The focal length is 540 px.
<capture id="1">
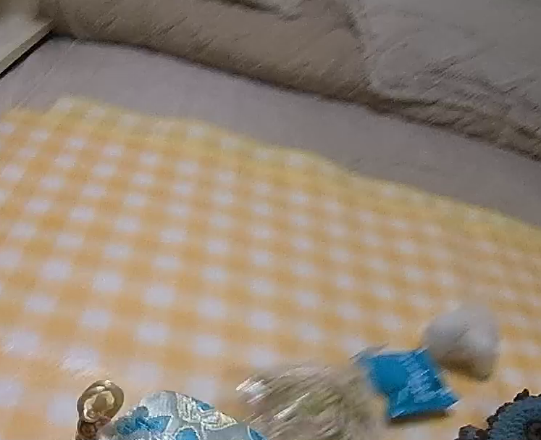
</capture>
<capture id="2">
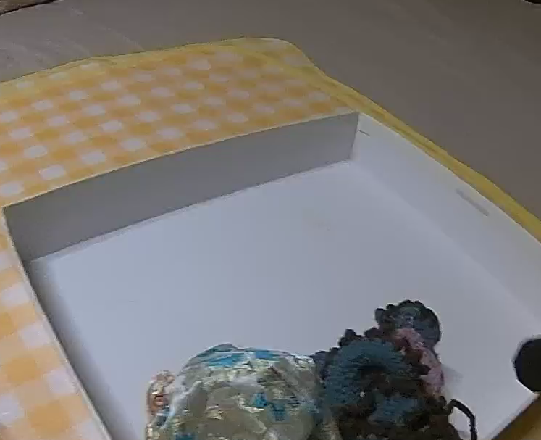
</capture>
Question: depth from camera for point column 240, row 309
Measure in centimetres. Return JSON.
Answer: {"answer_cm": 32.6}

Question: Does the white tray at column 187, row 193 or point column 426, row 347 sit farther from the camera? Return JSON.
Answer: {"answer": "white tray at column 187, row 193"}

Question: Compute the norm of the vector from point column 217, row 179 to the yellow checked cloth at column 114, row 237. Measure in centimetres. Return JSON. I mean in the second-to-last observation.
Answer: {"answer_cm": 15.0}

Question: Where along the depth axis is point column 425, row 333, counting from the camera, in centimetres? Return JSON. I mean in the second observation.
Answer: {"answer_cm": 27.1}

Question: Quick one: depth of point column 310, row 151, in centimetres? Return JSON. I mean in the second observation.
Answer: {"answer_cm": 45.1}

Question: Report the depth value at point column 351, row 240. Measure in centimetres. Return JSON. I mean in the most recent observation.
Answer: {"answer_cm": 39.6}

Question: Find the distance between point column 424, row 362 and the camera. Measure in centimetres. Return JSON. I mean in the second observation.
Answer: {"answer_cm": 25.2}

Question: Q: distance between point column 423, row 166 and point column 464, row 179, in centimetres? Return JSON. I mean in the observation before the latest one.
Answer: {"answer_cm": 6.6}

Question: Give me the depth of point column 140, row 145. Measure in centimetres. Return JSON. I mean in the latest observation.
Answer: {"answer_cm": 46.2}

